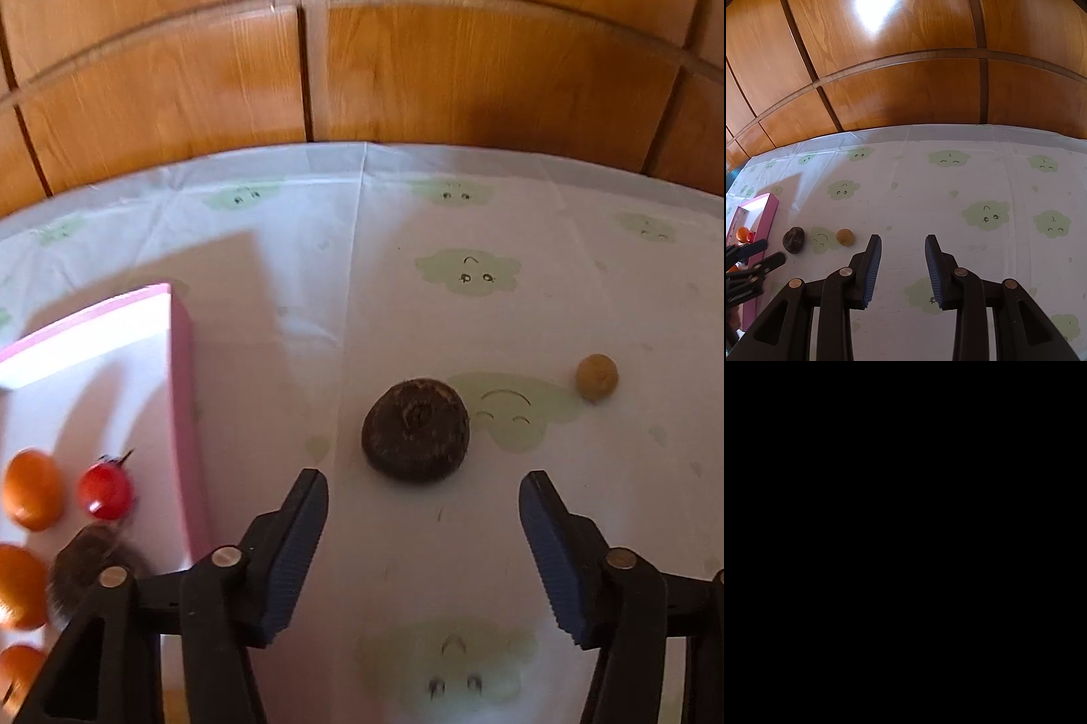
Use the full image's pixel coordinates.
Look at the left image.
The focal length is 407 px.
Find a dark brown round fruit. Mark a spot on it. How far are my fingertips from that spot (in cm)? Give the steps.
Where the fingertips would meet: at (421, 474), depth: about 13.1 cm
Dark brown round fruit: at (416, 435), depth: about 15.4 cm
Forward = object depth - fingertip depth = 15.4 - 13.1 = 2.3 cm
Right of the fingertips: about -0.2 cm
Down from the fingertips: about -0.9 cm
Total distance = sqrt(forward^2 + right^2 + down^2) = sqrt(2.3^2 + (-0.2)^2 + (-0.9)^2) = 2.5 cm
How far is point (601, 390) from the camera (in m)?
0.189
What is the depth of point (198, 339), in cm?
19.6
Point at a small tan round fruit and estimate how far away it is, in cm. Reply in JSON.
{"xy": [597, 377], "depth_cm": 18.7}
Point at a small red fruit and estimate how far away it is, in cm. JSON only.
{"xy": [107, 491], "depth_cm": 12.1}
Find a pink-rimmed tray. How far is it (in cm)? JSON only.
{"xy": [185, 412], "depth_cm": 15.5}
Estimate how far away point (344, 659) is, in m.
0.119
